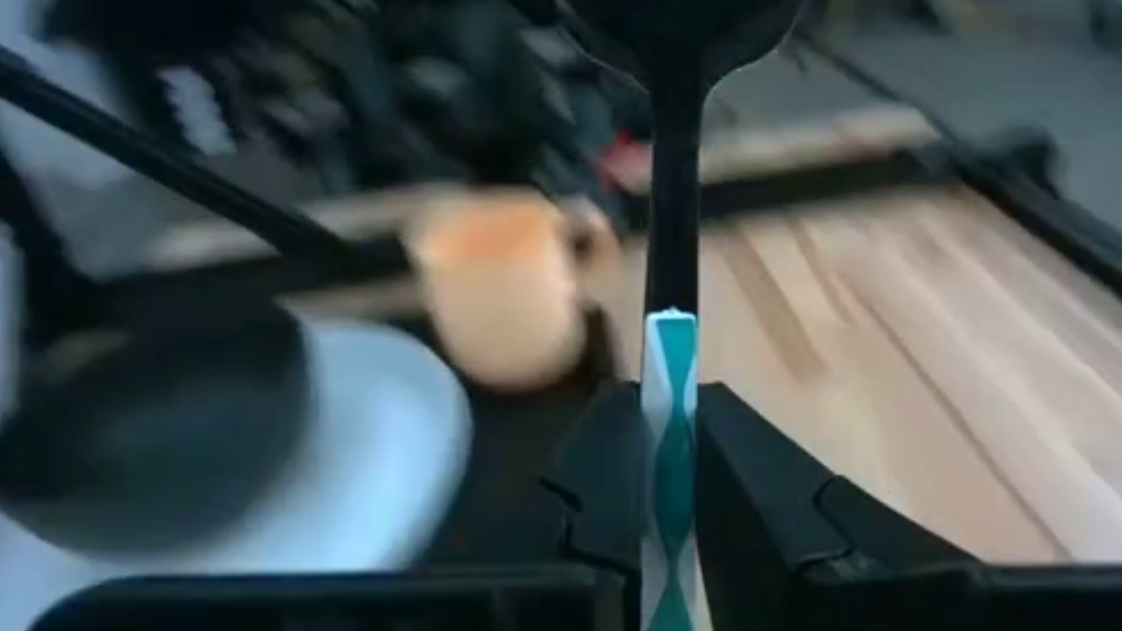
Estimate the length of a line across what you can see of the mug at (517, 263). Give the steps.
Real size ≈ 11.7 cm
Edge pixels: (495, 190), (553, 379)
Size in the image = √((553 − 495)² + (379 − 190)²) = 198 px
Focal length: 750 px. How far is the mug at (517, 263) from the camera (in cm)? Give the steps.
Distance = focal length × real size ÷ size in the image = 750 × 11.7 ÷ 198 = 44.3 cm
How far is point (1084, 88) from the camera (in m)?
2.86
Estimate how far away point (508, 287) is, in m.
0.40
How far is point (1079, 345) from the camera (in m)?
0.41
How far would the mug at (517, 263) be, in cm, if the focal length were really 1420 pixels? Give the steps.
Distance = focal length × real size ÷ size in the image = 1420 × 11.7 ÷ 198 = 83.9 cm
